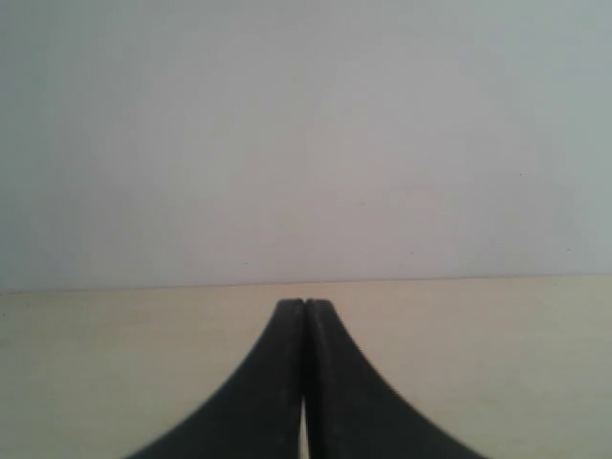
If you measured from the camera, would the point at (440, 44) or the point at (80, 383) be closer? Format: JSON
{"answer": "point at (80, 383)"}
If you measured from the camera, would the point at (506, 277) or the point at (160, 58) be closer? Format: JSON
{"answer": "point at (160, 58)"}
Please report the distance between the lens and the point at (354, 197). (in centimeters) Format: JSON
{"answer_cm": 68.4}
